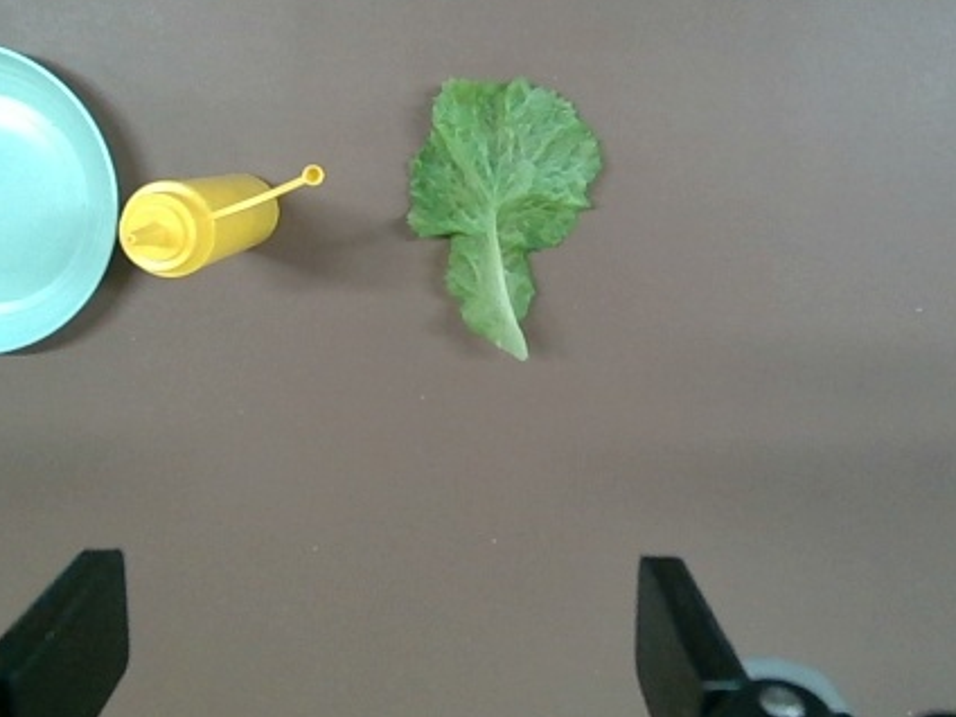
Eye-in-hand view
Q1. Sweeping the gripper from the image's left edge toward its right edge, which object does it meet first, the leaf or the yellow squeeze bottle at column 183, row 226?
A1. the yellow squeeze bottle

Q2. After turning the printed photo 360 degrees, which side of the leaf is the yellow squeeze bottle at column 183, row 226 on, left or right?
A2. left

